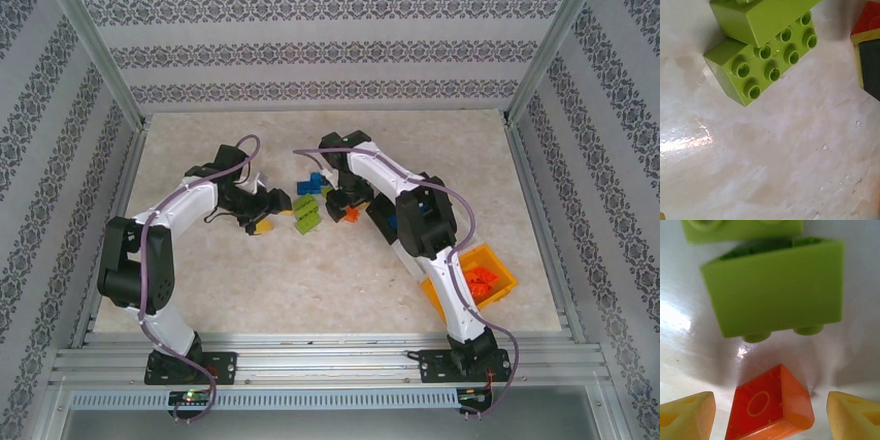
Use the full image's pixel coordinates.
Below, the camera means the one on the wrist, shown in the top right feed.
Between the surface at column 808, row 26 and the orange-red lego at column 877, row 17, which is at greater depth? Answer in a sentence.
Of the two, the surface at column 808, row 26 and the orange-red lego at column 877, row 17, the farther is the orange-red lego at column 877, row 17.

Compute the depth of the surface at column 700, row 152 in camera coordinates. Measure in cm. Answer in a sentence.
Measured from the camera, the surface at column 700, row 152 is 18.5 cm away.

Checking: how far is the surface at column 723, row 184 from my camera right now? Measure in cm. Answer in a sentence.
The distance between the lens and the surface at column 723, row 184 is 21.0 cm.

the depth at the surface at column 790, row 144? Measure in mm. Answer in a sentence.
Seen from the camera, the surface at column 790, row 144 lies at a depth of 244 mm.

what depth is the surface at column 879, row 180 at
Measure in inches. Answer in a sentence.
Measured from the camera, the surface at column 879, row 180 is 16.5 in away.

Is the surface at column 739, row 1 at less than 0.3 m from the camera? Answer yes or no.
Yes.

